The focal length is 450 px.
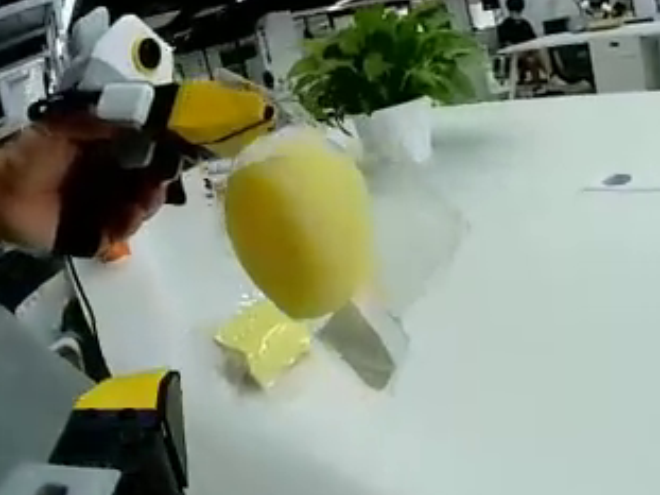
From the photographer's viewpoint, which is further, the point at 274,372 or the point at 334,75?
the point at 334,75

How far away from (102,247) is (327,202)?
18.7 centimetres

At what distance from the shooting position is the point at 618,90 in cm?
249.3

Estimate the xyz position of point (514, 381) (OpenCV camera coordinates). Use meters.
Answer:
(0.128, 0.102, 0.298)

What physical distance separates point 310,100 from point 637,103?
717 mm

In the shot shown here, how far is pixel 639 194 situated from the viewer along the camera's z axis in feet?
1.478

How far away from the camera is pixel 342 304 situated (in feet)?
0.633

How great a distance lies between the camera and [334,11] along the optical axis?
5.295 meters

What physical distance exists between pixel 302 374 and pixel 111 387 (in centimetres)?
30.4

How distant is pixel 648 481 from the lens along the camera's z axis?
0.178m

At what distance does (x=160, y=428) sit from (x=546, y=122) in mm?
964

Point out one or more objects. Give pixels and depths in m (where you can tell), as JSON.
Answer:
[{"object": "clear plastic bag", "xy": [380, 232]}, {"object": "rounded yellow silicone block", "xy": [300, 226], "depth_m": 0.183}, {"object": "potted green plant", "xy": [380, 71], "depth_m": 0.714}, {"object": "white table", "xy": [656, 355], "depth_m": 0.250}]

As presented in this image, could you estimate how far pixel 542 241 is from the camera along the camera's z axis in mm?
450

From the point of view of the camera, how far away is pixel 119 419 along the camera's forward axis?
91 millimetres

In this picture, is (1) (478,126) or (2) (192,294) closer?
(2) (192,294)

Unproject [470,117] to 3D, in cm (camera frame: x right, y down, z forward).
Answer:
(35.8, -33.6, 108.3)

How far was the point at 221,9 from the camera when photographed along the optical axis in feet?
18.105

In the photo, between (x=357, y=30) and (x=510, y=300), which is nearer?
(x=510, y=300)
